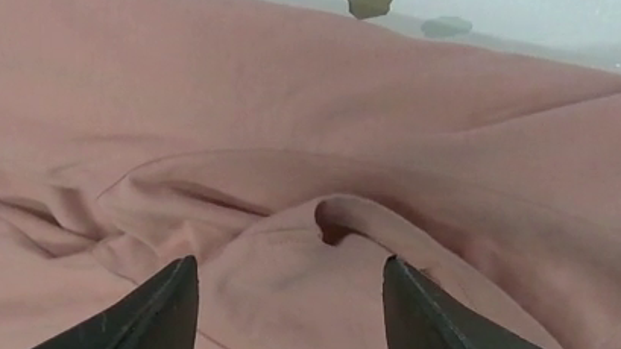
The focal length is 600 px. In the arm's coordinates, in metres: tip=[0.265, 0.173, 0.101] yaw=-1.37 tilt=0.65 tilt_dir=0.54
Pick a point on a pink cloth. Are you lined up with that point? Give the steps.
Pink cloth: pixel (37, 123)
Spot straight below the gripper: (334, 207)
Offset right in the picture ≈ -0.135 m
Offset up in the picture ≈ 0.020 m
Picture right, in the arm's axes = (cos(yaw), sin(yaw)) = (cos(-1.37), sin(-1.37)) = (0.199, -0.980)
Picture up, in the arm's axes = (-sin(yaw), cos(yaw)) = (0.980, 0.199)
Move = offset right × picture right + offset up × picture up = -0.135 × (0.199, -0.980) + 0.020 × (0.980, 0.199) = (-0.007, 0.136) m
Target = tip + move = (0.265, 0.173) + (-0.007, 0.136) = (0.258, 0.309) m
Distance to move = √((-0.007)² + 0.136²) = 0.136 m
Lined up (within 0.02 m)? 0.136 ≥ 0.02, so no
